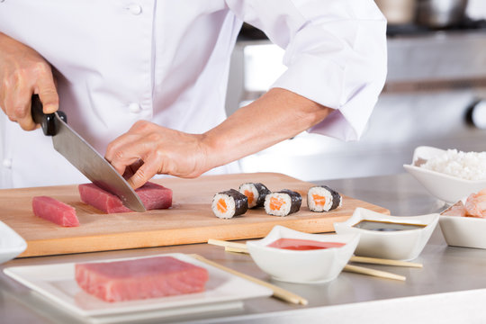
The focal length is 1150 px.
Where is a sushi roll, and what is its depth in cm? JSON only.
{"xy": [283, 202], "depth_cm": 129.5}
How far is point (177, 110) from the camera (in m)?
1.610
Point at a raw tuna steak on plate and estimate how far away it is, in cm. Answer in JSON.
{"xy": [140, 278], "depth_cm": 100.8}
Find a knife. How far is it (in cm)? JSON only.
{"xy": [84, 156], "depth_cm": 135.4}
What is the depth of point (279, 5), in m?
1.431
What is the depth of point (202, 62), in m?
1.596
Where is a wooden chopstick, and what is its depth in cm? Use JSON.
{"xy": [354, 258], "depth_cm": 115.3}
